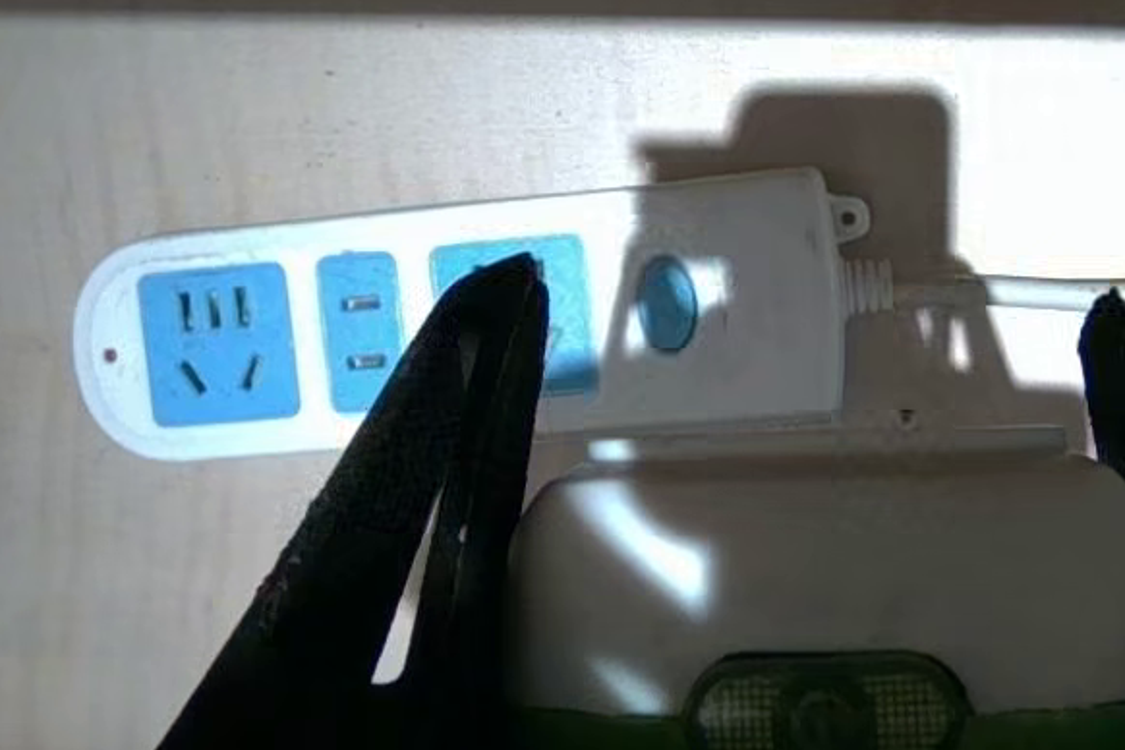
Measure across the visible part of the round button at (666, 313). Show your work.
Real span ≈ 2.1 cm
Edges: (666, 256), (666, 352)
Span in pixels = 352 − 256 = 96 px
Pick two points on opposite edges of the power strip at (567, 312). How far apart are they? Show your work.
Real span ≈ 17.2 cm
Edges: (74, 351), (845, 291)
Span in pixels = √((845 − 74)² + (351 − 291)²) = 773 px
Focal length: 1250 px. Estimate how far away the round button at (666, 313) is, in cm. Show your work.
Distance = focal length × real span / span in pixels = 1250 × 2.1 / 96 = 27.3 cm
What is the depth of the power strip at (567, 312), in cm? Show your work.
Distance = focal length × real span / span in pixels = 1250 × 17.2 / 773 = 27.8 cm
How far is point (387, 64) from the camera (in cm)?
29.4
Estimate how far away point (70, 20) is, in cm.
29.8
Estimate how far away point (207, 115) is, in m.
0.299
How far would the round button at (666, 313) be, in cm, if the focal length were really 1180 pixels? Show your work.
Distance = focal length × real span / span in pixels = 1180 × 2.1 / 96 = 25.8 cm
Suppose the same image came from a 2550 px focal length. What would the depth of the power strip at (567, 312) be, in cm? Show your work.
Distance = focal length × real span / span in pixels = 2550 × 17.2 / 773 = 56.7 cm
